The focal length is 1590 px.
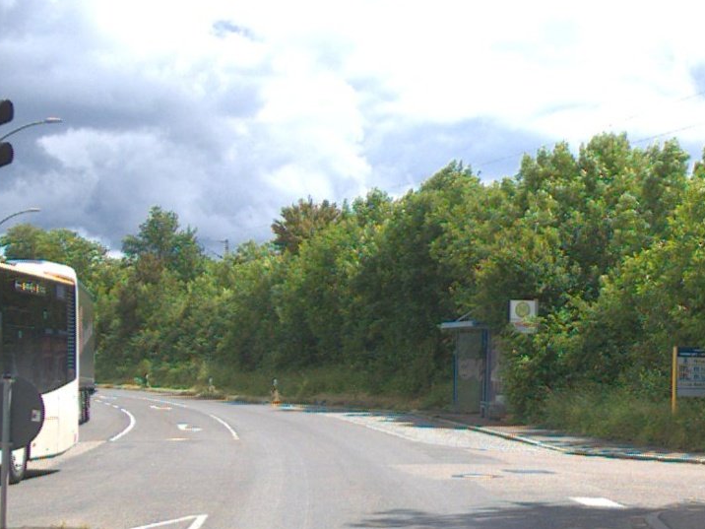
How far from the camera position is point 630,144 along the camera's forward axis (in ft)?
169

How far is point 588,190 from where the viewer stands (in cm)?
4920

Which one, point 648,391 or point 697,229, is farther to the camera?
point 648,391

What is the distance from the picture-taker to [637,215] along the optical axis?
40.5 meters

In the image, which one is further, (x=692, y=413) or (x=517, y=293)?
(x=517, y=293)

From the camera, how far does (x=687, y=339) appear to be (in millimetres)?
37413

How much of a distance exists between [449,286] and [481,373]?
30.6ft

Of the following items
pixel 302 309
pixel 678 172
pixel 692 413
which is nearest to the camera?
pixel 692 413

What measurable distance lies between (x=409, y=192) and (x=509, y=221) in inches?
591

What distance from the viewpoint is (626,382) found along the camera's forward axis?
134 ft

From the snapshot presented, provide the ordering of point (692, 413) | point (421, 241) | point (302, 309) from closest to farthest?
point (692, 413) → point (421, 241) → point (302, 309)

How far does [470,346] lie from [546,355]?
9.11 metres

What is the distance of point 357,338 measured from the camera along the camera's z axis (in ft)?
235

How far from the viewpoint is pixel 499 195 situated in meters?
54.1

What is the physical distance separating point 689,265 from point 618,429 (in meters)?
4.10

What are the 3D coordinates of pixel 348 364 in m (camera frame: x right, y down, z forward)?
(-0.19, 4.40, 73.58)

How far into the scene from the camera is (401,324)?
204 feet

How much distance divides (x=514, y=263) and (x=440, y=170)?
59.4 ft

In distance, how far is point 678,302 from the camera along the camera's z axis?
3833 cm

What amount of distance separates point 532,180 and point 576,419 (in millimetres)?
11658

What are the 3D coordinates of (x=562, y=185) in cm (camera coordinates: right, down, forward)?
(657, -235, 4948)

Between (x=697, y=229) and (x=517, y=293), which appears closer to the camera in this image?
(x=697, y=229)

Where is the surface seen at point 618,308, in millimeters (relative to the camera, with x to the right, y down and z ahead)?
(6919, 1069, 40958)
